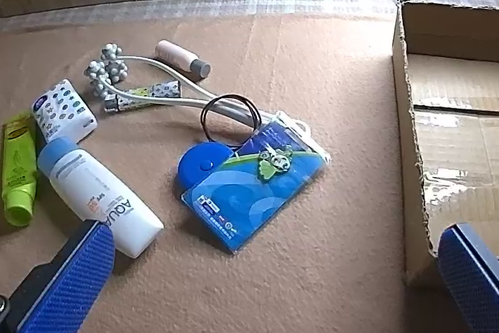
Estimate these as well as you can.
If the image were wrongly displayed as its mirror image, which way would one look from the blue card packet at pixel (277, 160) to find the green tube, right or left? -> right
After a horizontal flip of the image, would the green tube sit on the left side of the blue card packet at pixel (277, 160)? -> no
